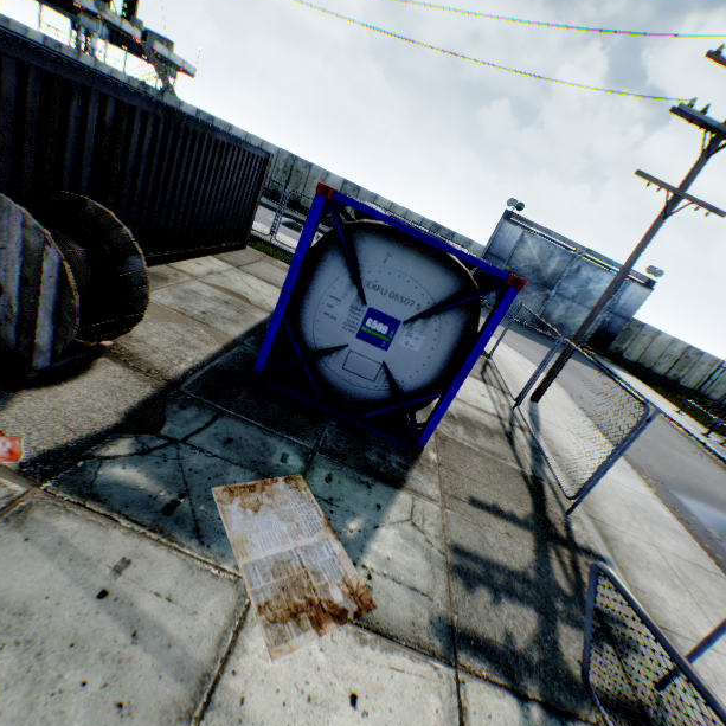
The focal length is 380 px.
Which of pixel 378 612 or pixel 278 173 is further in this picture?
pixel 278 173

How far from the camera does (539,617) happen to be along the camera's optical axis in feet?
13.7

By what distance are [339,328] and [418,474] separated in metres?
2.43

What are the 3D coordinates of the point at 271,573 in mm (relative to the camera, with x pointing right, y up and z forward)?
(-801, -1851, 3354)

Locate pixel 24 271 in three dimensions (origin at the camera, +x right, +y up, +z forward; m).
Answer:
(-3.21, 0.87, 3.61)

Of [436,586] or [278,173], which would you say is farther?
[278,173]

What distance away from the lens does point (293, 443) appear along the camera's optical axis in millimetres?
4998

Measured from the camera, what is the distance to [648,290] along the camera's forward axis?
85.9 ft

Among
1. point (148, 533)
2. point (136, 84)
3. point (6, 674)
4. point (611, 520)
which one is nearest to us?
point (6, 674)

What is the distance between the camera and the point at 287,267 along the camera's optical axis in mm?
12791

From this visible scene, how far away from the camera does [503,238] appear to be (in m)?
26.2

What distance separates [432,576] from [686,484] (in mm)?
11099

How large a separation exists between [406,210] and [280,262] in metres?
16.4

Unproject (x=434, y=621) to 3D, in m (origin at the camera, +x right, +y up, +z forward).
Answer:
(0.68, -2.44, 3.60)

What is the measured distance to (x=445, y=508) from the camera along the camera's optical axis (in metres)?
5.14

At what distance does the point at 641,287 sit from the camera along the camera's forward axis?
85.8 ft

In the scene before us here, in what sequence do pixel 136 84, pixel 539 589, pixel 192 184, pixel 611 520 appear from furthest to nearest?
1. pixel 136 84
2. pixel 192 184
3. pixel 611 520
4. pixel 539 589

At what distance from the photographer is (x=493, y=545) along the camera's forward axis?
4883 mm

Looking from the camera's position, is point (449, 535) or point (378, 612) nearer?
point (378, 612)

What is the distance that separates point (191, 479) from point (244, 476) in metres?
0.55

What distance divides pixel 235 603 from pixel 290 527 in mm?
908

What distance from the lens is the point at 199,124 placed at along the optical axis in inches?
299

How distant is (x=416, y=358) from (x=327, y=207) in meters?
2.39
